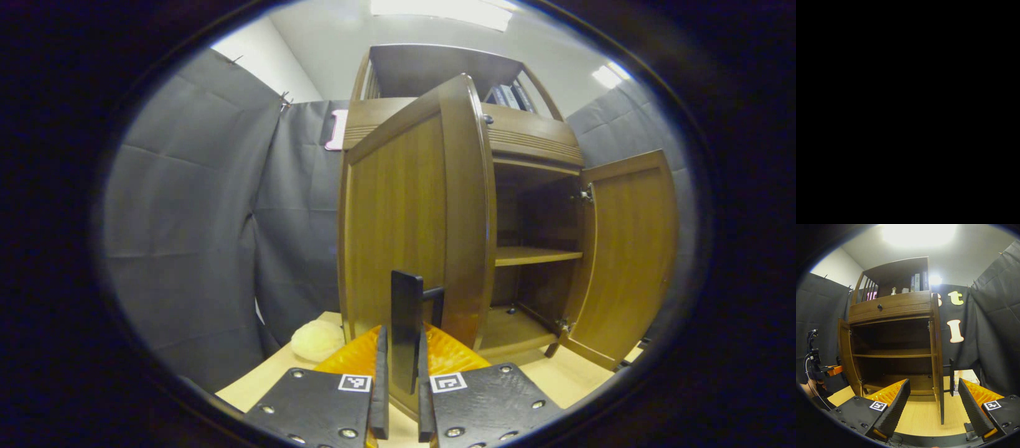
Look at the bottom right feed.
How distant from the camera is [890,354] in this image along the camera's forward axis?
1.799 feet

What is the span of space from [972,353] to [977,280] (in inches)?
43.89

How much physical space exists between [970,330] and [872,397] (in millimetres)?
1293

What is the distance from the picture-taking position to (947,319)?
3.844 feet

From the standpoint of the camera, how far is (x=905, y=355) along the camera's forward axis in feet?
1.668

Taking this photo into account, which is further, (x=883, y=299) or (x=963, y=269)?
(x=963, y=269)

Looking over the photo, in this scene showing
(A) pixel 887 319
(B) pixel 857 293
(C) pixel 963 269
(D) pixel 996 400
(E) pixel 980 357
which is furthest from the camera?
(C) pixel 963 269

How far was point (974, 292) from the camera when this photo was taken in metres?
1.001

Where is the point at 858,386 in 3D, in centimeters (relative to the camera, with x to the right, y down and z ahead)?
(-38.9, 39.8, 57.8)

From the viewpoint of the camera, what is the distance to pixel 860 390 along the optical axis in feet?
1.878

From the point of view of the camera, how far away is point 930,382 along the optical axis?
25.38 inches

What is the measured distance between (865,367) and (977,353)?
1.222m

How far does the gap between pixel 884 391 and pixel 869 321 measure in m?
0.522

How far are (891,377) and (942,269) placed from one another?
1.817 meters

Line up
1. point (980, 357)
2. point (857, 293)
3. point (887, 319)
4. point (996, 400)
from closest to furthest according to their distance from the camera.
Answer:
point (996, 400) → point (887, 319) → point (857, 293) → point (980, 357)

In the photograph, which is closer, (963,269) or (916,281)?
(916,281)

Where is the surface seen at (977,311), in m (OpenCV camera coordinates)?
(0.838, -0.360, 0.978)

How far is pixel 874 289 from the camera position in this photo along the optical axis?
905 millimetres

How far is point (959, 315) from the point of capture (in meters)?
1.137

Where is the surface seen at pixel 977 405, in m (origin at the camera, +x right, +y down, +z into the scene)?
(0.056, 0.072, 0.052)

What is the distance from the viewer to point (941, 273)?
125.8cm

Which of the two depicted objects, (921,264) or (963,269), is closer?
(921,264)

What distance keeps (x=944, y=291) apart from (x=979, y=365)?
1253 millimetres
